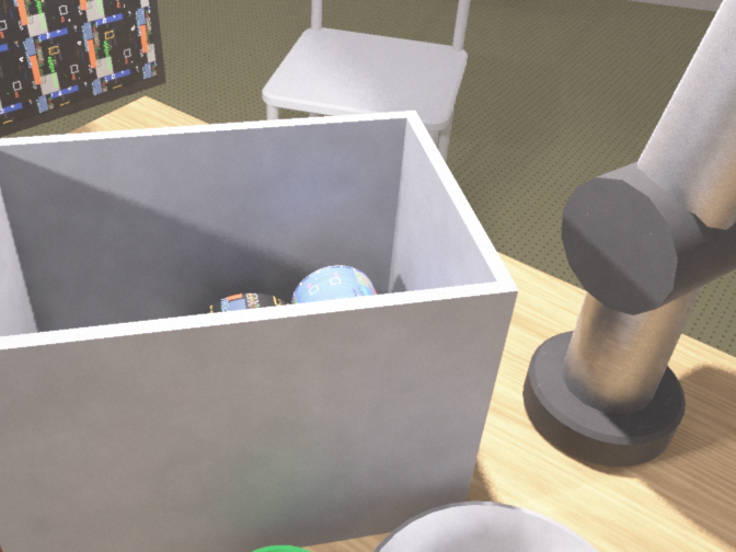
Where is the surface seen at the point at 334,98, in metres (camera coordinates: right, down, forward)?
(-0.077, -0.409, 1.809)

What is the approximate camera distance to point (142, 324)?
1.272 ft

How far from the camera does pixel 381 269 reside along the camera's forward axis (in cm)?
65.4

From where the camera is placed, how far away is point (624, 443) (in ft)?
1.943

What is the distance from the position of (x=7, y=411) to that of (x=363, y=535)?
0.863 feet

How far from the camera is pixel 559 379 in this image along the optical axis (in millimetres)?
633

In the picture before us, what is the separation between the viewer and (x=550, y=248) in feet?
7.176

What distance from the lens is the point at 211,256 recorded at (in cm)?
60.4

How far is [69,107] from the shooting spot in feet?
2.268

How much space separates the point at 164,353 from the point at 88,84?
392mm

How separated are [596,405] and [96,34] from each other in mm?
517

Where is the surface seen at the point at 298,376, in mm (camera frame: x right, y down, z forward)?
(-38, 55, 429)

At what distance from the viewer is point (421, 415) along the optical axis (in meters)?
0.478

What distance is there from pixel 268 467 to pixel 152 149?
0.228 metres

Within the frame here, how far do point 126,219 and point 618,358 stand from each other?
36.9 cm

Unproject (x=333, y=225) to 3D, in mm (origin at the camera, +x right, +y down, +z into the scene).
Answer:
(-27, -40, 612)

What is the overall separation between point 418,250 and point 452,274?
7.2 cm

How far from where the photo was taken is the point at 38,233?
55.4 cm
